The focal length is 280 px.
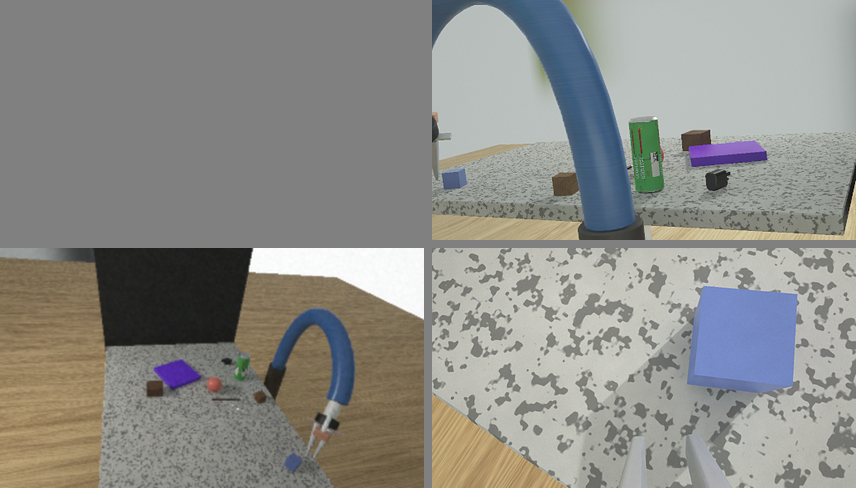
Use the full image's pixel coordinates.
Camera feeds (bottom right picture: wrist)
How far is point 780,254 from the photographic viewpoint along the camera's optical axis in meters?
0.15

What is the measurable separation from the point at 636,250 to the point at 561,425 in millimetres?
108

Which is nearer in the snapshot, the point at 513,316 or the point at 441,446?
the point at 513,316

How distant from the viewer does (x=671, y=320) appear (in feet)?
0.51

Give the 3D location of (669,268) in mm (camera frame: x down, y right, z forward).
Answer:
(-57, 15, 159)

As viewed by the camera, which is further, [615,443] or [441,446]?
[441,446]

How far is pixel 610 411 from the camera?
5.85 inches

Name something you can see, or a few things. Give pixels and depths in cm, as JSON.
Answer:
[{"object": "block", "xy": [743, 340], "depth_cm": 11.1}]

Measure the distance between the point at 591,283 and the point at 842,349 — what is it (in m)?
0.14

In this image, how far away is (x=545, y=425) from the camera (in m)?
0.15

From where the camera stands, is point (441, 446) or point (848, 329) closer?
point (848, 329)

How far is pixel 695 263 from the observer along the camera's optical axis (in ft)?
0.52

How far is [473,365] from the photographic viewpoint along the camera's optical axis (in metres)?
0.16

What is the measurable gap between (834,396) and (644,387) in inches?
3.82

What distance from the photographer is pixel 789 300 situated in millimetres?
112

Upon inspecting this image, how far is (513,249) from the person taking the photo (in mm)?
169

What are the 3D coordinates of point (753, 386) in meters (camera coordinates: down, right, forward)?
(0.009, 0.049, 0.124)

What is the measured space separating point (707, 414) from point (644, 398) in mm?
34
